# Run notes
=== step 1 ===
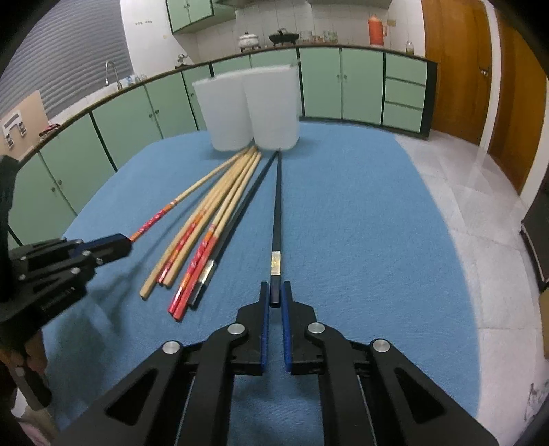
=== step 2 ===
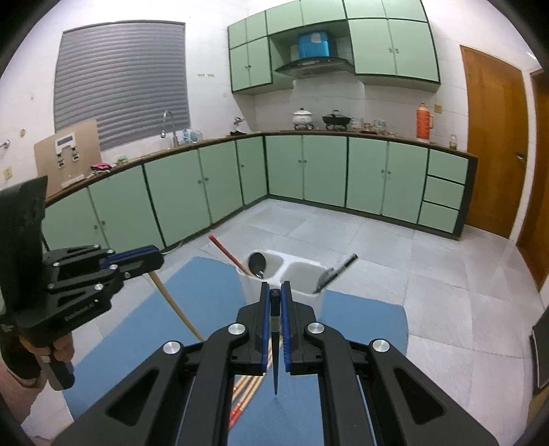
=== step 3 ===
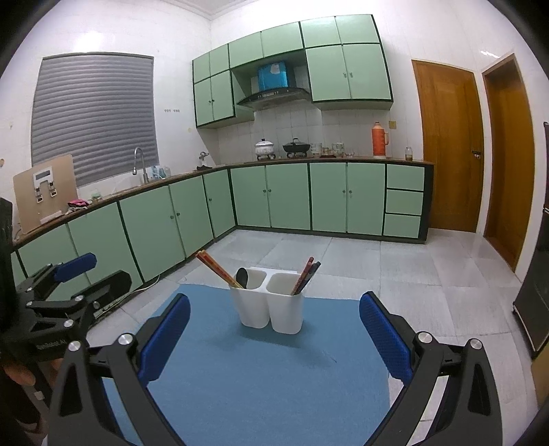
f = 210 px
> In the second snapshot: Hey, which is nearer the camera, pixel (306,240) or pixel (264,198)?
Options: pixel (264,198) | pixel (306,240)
pixel (306,240)
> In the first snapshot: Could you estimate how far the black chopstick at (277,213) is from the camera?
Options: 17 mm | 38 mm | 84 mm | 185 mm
185 mm
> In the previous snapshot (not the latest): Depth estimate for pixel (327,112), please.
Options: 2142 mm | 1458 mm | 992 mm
2142 mm
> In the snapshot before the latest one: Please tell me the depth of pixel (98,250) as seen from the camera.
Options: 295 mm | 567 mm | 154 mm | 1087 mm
154 mm
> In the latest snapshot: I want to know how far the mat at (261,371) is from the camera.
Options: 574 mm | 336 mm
336 mm
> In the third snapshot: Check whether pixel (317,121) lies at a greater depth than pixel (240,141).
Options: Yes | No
No
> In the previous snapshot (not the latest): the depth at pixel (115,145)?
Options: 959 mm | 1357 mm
1357 mm
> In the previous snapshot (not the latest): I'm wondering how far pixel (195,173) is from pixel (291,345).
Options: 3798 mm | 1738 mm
1738 mm
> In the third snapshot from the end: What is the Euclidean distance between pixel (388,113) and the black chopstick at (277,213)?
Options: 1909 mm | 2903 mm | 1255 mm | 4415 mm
1909 mm
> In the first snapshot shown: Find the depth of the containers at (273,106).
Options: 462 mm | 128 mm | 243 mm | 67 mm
243 mm
